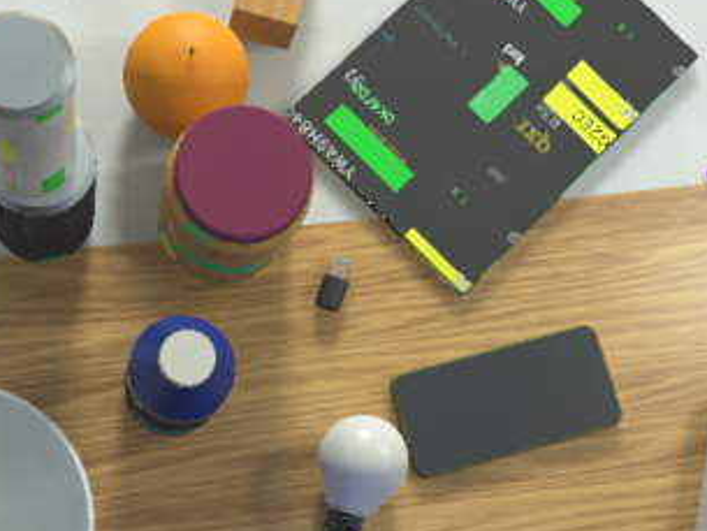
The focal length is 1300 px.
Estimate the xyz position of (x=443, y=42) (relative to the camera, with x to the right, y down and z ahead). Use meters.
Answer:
(0.061, -0.151, 0.902)

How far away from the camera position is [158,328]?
73.1 centimetres

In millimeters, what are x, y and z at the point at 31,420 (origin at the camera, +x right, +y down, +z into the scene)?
(-192, 92, 759)

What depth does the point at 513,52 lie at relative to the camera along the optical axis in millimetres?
911

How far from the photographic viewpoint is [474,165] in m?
0.886

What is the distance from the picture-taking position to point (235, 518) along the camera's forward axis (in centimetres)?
80.9

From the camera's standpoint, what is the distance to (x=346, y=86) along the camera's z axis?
0.880 metres

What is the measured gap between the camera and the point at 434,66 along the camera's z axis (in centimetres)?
89.6

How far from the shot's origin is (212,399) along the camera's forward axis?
72.7cm

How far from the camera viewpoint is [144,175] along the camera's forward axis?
848mm

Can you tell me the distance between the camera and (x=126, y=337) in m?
0.821
